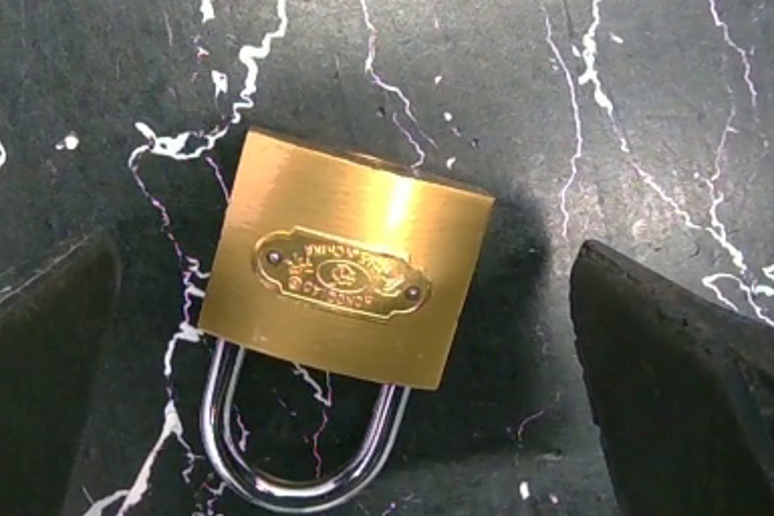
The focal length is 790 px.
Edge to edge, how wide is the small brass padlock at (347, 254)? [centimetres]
approximately 4.6 centimetres

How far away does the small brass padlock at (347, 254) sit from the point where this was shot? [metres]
approximately 0.143 metres

